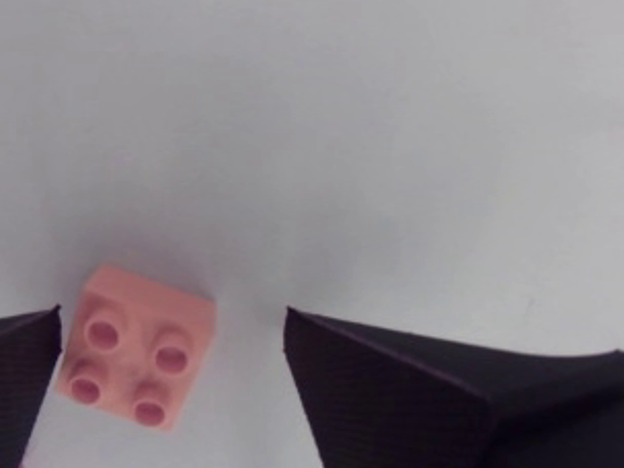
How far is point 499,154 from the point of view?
0.125 m

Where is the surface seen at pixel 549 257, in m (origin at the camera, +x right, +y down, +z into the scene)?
(0.077, 0.009, 0.136)

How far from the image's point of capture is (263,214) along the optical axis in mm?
115

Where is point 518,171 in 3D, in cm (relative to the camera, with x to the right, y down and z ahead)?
(6.2, -1.7, 12.7)

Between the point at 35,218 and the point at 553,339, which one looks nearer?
the point at 35,218

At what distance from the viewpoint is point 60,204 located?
0.342 ft

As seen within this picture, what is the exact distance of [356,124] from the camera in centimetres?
11.4

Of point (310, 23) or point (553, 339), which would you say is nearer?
point (310, 23)

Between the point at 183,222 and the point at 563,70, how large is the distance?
122 millimetres

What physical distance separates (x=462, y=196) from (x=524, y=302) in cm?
4.4

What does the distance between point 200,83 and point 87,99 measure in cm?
2.8

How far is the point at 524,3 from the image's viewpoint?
11.7cm

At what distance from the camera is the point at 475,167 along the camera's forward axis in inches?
4.87

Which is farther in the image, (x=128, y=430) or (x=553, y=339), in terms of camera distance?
(x=553, y=339)

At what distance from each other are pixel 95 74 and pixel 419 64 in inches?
3.24

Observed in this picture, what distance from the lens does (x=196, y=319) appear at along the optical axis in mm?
104

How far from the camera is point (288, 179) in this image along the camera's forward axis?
0.374 feet
